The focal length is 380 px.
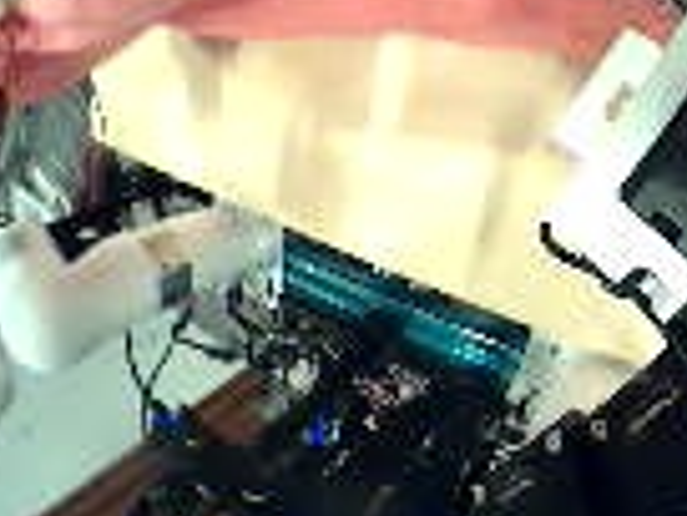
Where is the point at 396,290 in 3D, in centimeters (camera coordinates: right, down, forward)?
(5.8, 3.7, 42.0)

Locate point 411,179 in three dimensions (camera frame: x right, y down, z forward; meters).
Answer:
(0.055, -0.065, 0.310)

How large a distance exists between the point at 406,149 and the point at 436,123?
0.113 ft

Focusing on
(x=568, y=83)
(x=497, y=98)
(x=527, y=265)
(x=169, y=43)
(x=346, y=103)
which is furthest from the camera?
(x=169, y=43)

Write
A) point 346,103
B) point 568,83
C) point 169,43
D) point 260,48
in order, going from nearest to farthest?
point 568,83
point 346,103
point 260,48
point 169,43

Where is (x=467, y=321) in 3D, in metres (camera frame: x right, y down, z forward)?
(0.125, 0.067, 0.377)

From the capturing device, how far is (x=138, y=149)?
0.58 metres

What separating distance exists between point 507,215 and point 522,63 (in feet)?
0.37

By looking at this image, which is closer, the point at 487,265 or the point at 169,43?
the point at 487,265

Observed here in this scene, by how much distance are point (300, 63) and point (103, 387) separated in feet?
5.89

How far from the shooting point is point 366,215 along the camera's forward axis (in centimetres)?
35.0

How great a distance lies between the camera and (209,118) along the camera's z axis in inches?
17.41

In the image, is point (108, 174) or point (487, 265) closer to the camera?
point (487, 265)

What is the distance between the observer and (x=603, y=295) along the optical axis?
0.796 ft

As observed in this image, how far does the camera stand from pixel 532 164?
0.24 m

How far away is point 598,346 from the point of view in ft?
0.84

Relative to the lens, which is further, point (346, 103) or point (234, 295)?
point (234, 295)

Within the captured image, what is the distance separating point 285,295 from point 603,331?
15.82 inches

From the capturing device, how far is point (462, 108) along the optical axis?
0.861 ft

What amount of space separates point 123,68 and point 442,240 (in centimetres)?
57.7

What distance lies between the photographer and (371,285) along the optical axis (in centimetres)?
44.0

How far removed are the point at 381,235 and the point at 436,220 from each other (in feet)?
0.19

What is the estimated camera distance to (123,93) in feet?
1.85
